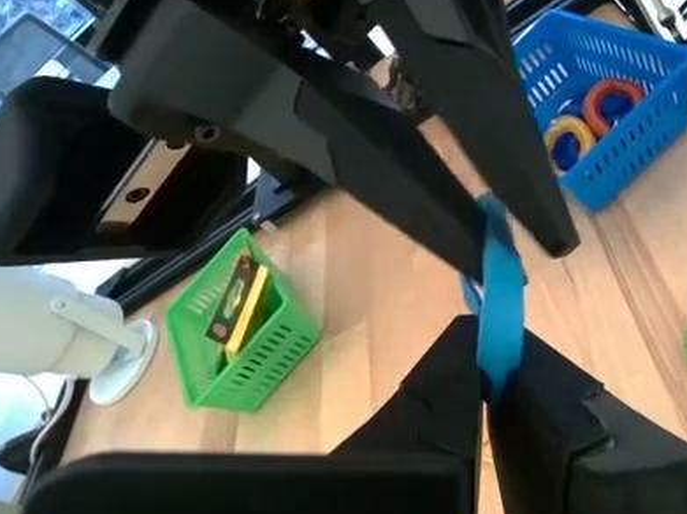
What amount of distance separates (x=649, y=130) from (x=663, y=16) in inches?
5.01

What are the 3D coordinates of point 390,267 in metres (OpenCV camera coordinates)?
(0.041, 0.009, 0.475)

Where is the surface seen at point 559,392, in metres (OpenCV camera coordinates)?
(0.028, 0.017, 0.070)

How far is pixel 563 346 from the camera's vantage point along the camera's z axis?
325mm

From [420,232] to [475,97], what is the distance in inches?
1.00

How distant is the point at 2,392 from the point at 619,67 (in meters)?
3.43

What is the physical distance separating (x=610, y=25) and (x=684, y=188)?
128 millimetres

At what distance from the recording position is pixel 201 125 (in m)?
0.12

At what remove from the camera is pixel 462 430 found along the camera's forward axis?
0.06 m

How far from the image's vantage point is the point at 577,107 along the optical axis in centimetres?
39.9

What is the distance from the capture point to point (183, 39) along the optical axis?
0.360ft

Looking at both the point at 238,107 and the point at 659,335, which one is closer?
the point at 238,107

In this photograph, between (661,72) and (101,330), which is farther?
(101,330)

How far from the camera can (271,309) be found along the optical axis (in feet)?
1.56

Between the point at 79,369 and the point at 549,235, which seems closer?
the point at 549,235

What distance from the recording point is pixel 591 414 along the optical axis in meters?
0.06

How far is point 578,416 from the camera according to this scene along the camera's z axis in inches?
2.51

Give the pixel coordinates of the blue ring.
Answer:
(499,300)
